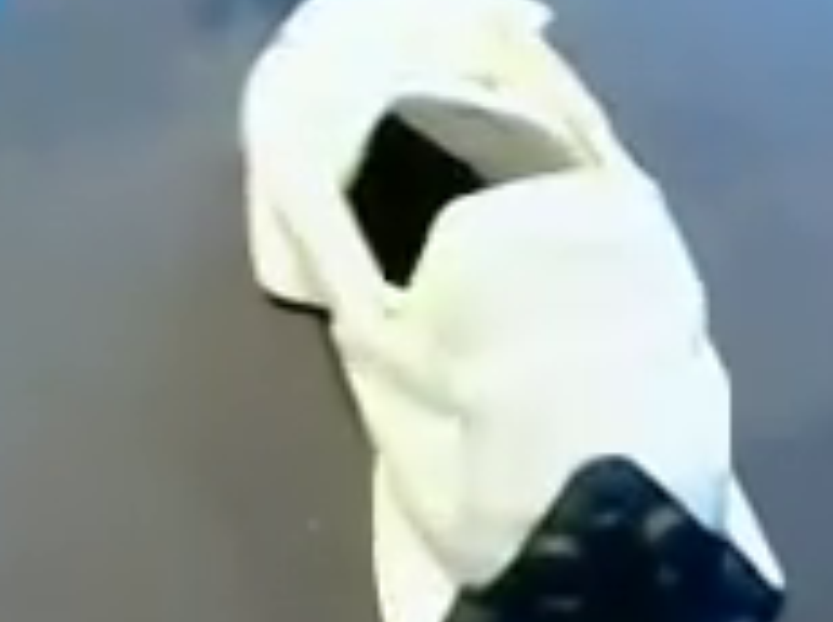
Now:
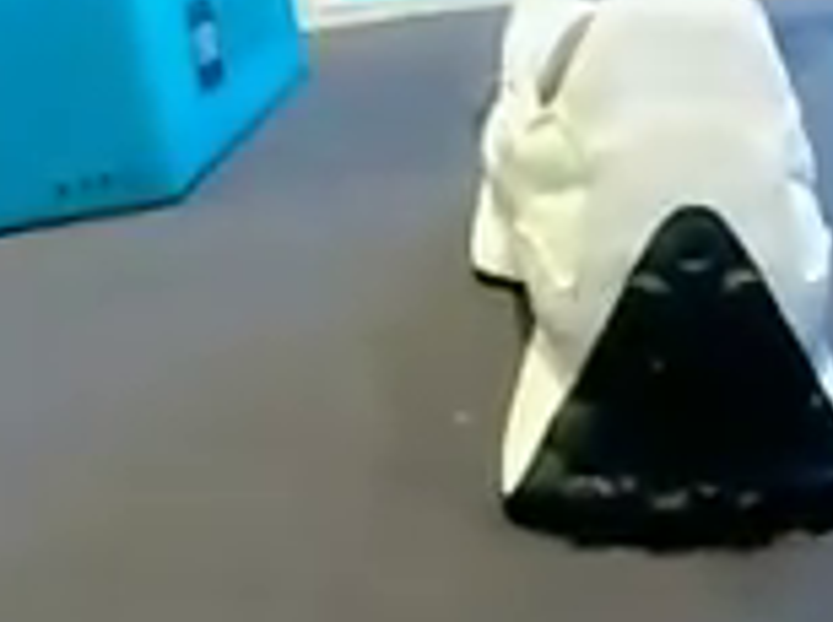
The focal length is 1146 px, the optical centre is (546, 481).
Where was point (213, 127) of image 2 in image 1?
out of view
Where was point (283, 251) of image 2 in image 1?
[38, 272]
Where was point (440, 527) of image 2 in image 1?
out of view
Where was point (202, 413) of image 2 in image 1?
[26, 567]
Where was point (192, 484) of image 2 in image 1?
out of view
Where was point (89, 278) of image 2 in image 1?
out of view
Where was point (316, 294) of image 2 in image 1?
[94, 343]
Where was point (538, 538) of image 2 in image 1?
out of view
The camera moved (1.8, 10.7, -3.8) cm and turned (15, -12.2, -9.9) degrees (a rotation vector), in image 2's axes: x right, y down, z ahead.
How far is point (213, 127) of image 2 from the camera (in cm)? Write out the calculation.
Match in image 1: out of view, so can't triangulate
Depth ≈ 64.8 cm
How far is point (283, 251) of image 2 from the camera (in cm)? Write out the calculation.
Match in image 1: (38, 272)
Lens distortion: too large to triangulate
Depth ≈ 48.5 cm
